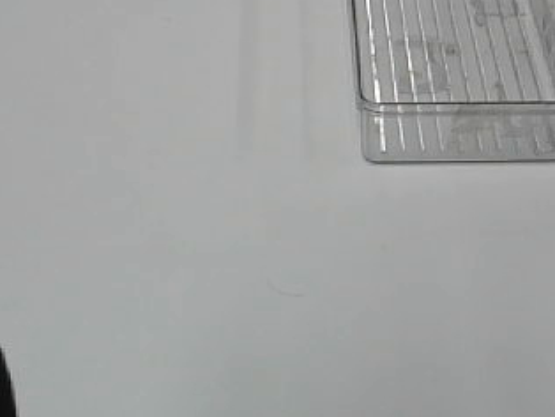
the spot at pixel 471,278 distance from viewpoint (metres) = 0.420
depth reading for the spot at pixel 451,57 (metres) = 0.523
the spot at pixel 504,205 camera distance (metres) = 0.449
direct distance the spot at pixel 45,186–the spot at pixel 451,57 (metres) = 0.246
